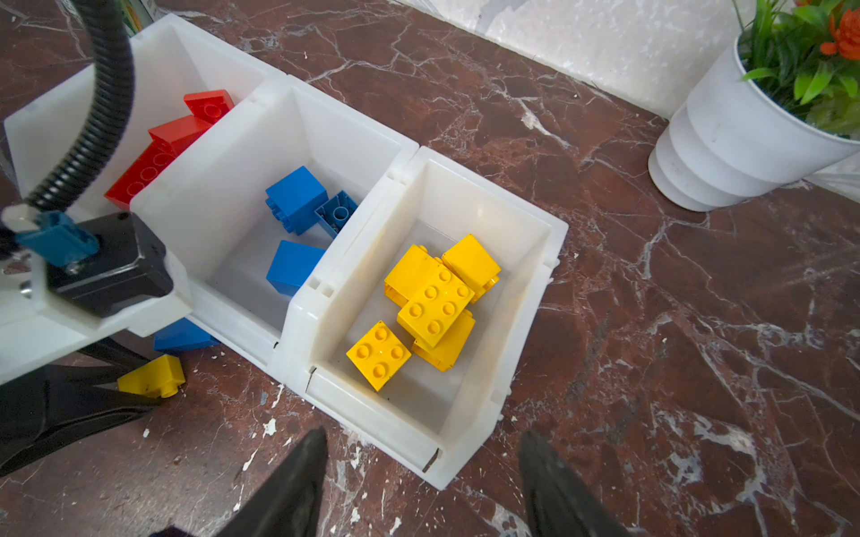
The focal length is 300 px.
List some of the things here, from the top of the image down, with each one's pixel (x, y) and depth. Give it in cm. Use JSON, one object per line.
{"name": "white plastic bin", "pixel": [174, 58], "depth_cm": 26.6}
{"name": "red toy brick", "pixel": [210, 106], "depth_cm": 27.4}
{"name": "red toy brick", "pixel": [173, 138], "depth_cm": 24.9}
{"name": "white flower pot", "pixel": [729, 143], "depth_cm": 26.0}
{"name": "red toy brick", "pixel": [153, 160], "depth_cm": 26.6}
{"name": "blue toy brick", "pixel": [293, 200], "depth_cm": 25.1}
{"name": "white plastic bin", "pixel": [208, 206], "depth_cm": 21.8}
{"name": "blue toy brick", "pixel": [333, 214], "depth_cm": 26.2}
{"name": "blue toy brick", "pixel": [293, 263], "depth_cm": 23.1}
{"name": "white plastic bin", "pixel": [431, 421], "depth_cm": 23.0}

